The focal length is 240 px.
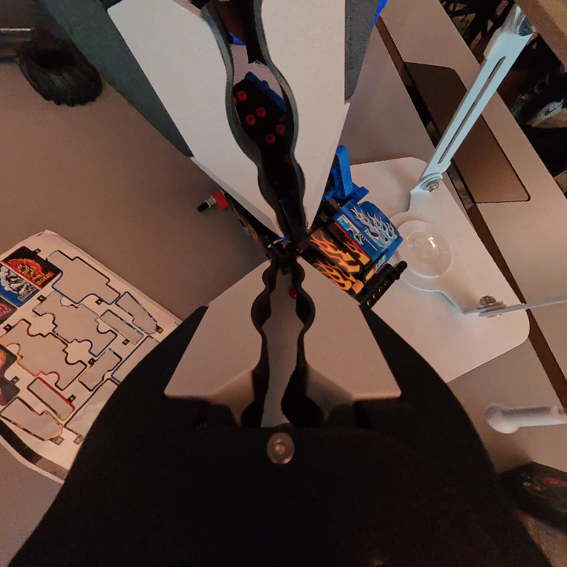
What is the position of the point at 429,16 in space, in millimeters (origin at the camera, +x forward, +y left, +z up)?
(426, -261, 478)

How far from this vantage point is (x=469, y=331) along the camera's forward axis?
0.22 meters

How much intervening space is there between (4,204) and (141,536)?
256 mm

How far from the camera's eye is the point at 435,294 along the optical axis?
0.22 meters

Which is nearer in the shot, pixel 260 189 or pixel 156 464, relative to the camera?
pixel 156 464

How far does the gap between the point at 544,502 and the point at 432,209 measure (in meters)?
0.24

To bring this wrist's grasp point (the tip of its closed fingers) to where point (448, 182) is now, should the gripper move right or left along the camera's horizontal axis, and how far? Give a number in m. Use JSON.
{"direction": "right", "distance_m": 0.198}

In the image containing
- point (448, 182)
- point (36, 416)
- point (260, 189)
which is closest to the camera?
point (260, 189)

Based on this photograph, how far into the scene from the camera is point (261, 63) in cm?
28.9

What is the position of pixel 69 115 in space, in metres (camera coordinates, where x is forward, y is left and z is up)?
(0.217, 0.195, 0.153)

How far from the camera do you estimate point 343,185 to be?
14.7 cm

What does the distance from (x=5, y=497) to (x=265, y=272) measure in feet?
0.62

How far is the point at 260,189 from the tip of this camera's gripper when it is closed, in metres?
0.05

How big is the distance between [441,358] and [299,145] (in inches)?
8.10

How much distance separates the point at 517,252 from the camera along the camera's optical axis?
27.0 cm

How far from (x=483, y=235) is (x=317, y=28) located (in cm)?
29.4

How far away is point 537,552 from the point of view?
0.133ft

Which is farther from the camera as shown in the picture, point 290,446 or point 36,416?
point 36,416

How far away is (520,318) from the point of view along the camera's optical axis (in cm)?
23.4

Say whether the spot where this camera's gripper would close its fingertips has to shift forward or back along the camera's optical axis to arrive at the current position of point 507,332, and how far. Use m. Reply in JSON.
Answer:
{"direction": "forward", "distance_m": 0.073}

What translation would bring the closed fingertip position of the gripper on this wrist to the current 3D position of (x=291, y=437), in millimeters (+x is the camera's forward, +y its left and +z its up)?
(-101, -1, -48)

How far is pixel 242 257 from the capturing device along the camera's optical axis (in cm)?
20.4

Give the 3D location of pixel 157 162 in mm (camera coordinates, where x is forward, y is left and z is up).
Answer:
(219, 116, 111)

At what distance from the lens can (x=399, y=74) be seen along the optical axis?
34.9cm

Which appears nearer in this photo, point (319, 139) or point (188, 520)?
point (188, 520)

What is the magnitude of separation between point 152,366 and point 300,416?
0.430 ft

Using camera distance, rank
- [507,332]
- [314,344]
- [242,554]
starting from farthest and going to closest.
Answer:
[507,332] → [314,344] → [242,554]
